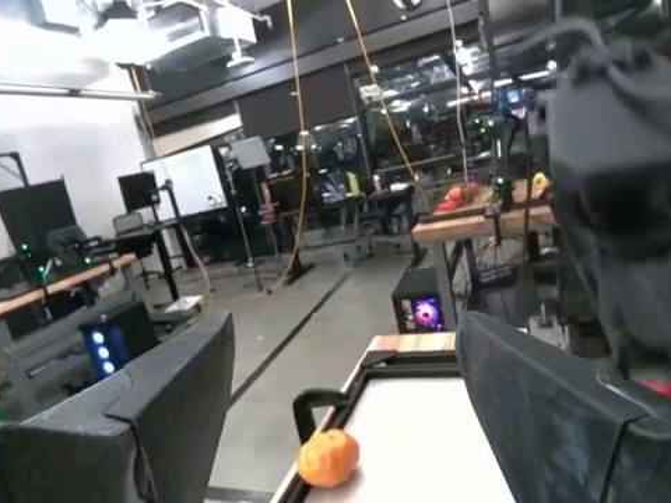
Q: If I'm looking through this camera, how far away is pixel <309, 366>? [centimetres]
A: approx. 295.1 centimetres
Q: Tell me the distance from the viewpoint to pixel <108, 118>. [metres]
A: approx. 5.187 metres
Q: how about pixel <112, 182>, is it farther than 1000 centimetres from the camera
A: no
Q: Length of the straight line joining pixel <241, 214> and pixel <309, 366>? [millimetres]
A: approx. 2502 millimetres
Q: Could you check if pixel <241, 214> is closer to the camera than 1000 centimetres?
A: yes
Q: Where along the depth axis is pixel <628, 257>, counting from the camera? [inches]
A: approx. 10.4 inches
